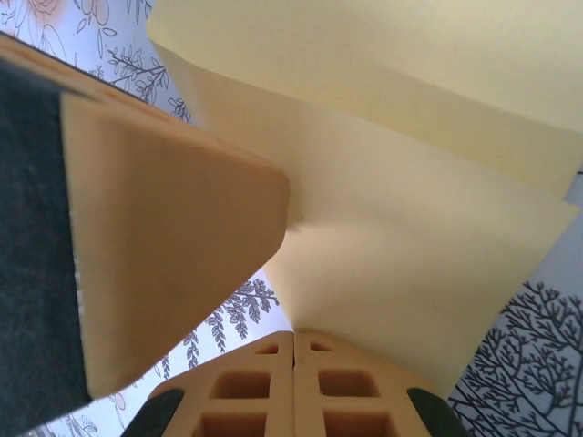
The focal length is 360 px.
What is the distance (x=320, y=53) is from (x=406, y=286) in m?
0.05

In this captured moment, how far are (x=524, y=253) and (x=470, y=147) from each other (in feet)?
0.07

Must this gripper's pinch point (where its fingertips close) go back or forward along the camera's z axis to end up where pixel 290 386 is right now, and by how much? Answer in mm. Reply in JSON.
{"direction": "back", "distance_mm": 28}

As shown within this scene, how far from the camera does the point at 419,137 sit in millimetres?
67

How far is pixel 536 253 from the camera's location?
61 mm

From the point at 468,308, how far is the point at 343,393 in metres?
0.03

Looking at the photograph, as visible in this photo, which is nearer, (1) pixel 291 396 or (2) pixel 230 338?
(1) pixel 291 396

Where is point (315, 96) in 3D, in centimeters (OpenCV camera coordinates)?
(0.5, -2.7, 7.9)

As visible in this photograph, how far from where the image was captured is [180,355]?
0.421 feet

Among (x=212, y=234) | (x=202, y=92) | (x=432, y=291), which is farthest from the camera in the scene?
(x=202, y=92)

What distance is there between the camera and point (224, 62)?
0.09 metres

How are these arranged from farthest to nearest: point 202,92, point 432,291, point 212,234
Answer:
point 202,92
point 432,291
point 212,234

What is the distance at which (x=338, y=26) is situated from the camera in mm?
74

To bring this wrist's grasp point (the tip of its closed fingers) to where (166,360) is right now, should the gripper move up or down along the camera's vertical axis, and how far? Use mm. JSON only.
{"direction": "down", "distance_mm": 20}

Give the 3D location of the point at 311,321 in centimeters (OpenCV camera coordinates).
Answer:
(0.5, 2.6, 8.9)

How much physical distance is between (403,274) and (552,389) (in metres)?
0.03

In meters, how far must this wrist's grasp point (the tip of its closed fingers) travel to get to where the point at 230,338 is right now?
0.03

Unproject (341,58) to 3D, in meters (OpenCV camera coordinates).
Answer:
(0.010, -0.033, 0.074)

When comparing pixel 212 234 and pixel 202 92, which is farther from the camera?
pixel 202 92

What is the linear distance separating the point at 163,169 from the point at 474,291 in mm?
58

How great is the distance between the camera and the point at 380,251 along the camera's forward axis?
0.245ft

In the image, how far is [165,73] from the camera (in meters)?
0.11

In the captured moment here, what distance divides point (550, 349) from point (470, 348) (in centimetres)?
1.3

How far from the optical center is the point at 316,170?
8.0 cm

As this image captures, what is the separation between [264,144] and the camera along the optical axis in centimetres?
8.9

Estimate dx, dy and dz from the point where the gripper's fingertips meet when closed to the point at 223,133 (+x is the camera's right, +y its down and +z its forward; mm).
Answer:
(-19, -57, 3)
